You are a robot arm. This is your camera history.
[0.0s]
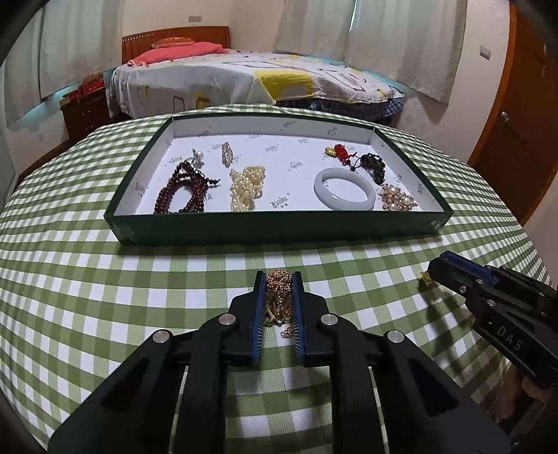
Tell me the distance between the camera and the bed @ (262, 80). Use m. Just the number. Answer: 0.435
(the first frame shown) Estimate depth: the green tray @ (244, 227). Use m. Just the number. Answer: 0.150
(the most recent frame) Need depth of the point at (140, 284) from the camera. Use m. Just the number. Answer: 0.129
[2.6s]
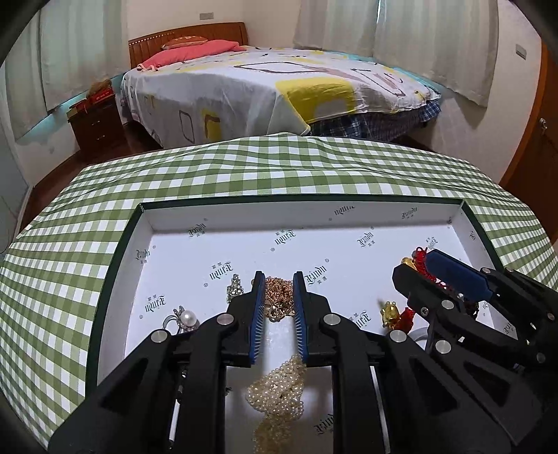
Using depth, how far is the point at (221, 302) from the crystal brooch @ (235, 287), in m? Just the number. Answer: 0.016
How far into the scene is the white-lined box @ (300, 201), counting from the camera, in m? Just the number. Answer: 0.168
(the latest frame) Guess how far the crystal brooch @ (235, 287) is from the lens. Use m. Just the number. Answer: 0.149
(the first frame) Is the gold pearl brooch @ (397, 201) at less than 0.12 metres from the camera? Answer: No
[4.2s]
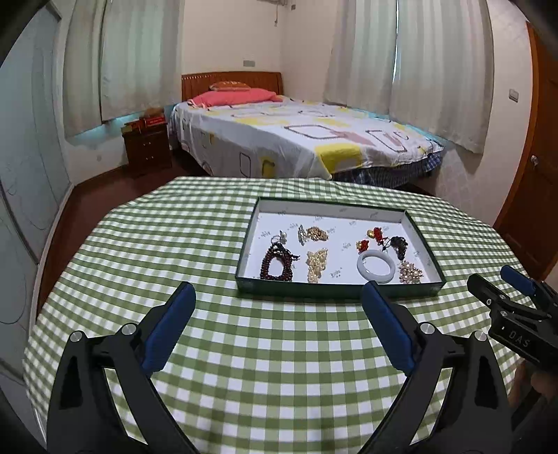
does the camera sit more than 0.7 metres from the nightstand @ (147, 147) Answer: Yes
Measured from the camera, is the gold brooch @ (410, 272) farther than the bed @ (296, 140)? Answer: No
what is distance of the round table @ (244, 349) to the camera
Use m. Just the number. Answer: 0.224
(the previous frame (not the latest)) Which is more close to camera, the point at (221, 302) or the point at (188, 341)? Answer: point at (188, 341)
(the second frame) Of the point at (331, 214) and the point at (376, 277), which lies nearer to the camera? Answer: point at (376, 277)
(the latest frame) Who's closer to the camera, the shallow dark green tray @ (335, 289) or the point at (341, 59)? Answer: shallow dark green tray @ (335, 289)
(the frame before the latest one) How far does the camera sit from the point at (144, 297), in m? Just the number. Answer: 0.138
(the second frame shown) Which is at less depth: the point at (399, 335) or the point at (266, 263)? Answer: point at (399, 335)
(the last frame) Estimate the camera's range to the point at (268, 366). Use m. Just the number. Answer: 0.208
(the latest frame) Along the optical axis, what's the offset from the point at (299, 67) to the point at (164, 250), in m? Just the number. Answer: -1.826
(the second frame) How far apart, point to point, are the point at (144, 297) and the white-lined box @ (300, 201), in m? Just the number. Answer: 0.147
